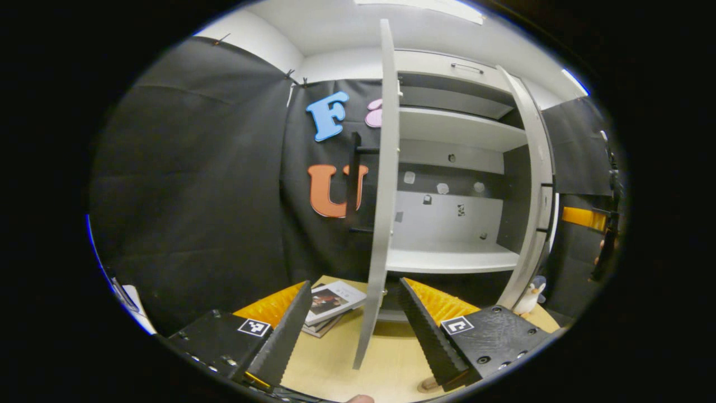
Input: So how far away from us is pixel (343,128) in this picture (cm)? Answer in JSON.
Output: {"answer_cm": 92.3}
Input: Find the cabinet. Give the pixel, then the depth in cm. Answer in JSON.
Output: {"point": [453, 260], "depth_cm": 41.5}
